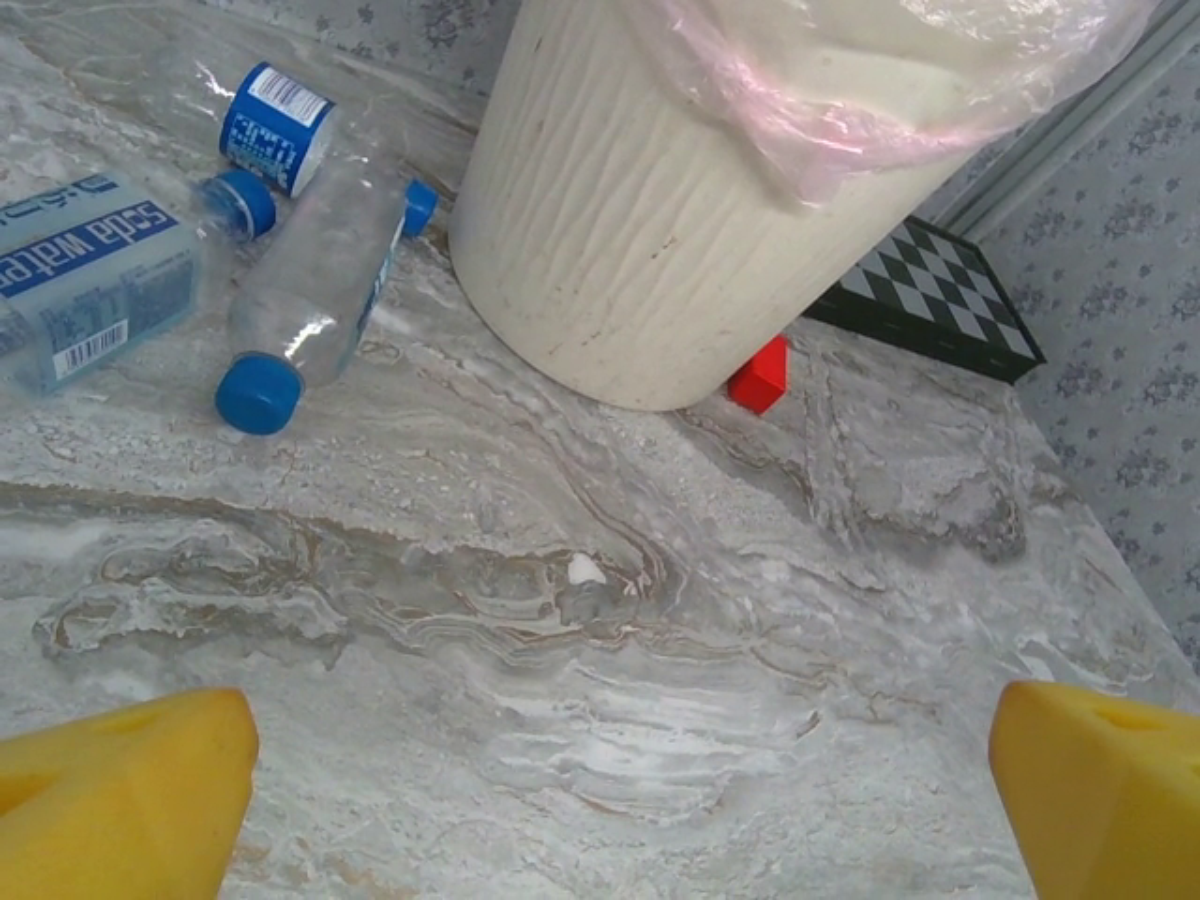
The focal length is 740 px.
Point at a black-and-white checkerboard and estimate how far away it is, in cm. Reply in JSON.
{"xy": [919, 272], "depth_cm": 72.2}
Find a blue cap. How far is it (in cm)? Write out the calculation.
Position in the image: (259, 389)
Edges: (240, 430), (276, 358)
Size in pixels = √((276 − 240)² + (430 − 358)²) = 80 px
Real size ≈ 3.4 cm
Distance = focal length × real size / size in pixels = 740 × 3.4 / 80 = 31.4 cm
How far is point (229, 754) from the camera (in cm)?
8.9
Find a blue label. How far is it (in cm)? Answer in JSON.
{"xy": [44, 261], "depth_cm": 26.8}
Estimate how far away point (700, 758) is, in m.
0.351
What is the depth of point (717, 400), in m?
0.516
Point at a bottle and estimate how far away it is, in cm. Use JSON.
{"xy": [306, 300], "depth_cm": 32.3}
